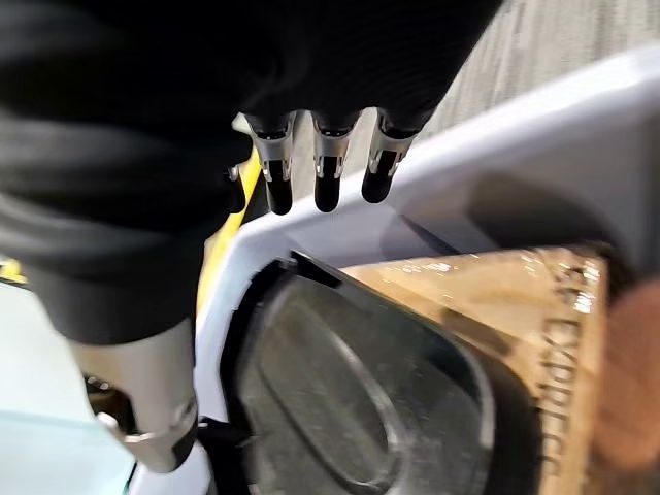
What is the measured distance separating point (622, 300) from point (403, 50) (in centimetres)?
13.4

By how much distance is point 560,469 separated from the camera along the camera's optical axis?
11.1cm

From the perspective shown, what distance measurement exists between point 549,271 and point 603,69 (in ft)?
0.244

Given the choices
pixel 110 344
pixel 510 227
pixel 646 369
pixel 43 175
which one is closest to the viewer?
pixel 43 175

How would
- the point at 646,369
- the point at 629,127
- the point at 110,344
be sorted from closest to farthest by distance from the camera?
1. the point at 110,344
2. the point at 629,127
3. the point at 646,369

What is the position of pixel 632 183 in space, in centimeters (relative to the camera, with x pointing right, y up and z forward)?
(11.8, 3.0, 11.9)

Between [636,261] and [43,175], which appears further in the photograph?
[636,261]

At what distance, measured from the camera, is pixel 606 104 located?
103mm

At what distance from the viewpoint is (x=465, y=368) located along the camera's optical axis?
0.379ft

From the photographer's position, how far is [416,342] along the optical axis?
137 mm

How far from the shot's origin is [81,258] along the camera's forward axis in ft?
0.177

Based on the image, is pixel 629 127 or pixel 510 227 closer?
pixel 629 127

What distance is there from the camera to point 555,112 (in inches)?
4.52

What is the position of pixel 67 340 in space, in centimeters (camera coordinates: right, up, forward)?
(-5.1, -1.6, 6.7)

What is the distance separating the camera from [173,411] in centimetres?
8.9

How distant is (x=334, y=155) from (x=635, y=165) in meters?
0.110

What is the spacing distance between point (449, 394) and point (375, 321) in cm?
4.7

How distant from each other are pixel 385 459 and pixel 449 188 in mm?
127

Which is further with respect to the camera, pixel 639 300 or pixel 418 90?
pixel 639 300

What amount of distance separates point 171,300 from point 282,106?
5.1 centimetres

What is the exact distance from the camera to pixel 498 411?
0.105 meters

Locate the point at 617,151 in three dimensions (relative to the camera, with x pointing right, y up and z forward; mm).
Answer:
(105, 39, 112)

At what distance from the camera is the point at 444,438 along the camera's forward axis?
0.384ft
